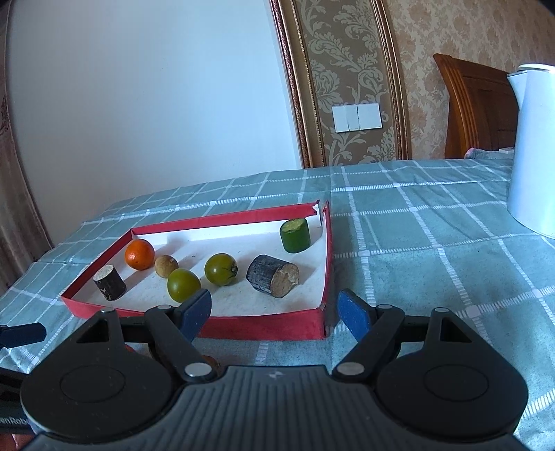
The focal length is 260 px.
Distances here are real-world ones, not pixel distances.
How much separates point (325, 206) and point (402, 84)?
2.550 feet

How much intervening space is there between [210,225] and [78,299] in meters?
0.221

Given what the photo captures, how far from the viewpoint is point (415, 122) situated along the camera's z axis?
0.851m

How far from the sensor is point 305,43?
664 mm

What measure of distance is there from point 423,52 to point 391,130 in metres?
0.406

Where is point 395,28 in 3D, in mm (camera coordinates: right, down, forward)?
(461, -776, 682)

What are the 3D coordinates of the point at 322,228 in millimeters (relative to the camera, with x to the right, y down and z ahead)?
(60, -3, 331)

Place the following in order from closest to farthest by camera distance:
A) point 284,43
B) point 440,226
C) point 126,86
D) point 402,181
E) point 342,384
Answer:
1. point 342,384
2. point 440,226
3. point 402,181
4. point 284,43
5. point 126,86

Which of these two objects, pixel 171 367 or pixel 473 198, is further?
pixel 473 198

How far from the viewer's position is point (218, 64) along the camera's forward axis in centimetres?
74.5

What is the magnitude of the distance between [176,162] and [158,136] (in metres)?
0.122

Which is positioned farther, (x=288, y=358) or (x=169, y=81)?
(x=169, y=81)

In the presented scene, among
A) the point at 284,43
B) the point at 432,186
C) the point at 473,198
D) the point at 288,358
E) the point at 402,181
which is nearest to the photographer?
the point at 288,358

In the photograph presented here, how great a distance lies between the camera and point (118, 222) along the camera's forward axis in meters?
0.560

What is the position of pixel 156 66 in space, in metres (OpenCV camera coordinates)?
(-0.423, -0.591, 0.720)

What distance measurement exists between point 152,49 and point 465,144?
1.211 metres

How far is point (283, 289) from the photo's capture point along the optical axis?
0.773 feet

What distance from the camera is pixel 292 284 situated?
9.60 inches

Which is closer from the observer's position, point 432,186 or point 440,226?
point 440,226

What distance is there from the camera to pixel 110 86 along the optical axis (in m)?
0.725

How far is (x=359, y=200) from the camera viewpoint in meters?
0.403

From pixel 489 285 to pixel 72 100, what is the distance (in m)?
1.302

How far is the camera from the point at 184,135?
0.844 metres
